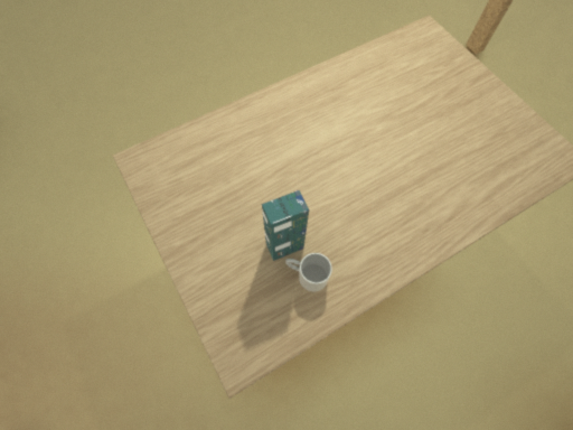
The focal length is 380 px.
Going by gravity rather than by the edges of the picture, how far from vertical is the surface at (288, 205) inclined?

90 deg

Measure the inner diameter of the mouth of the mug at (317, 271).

7.5 cm

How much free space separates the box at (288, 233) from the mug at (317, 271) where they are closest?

2.6 cm

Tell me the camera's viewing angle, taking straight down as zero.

25 deg

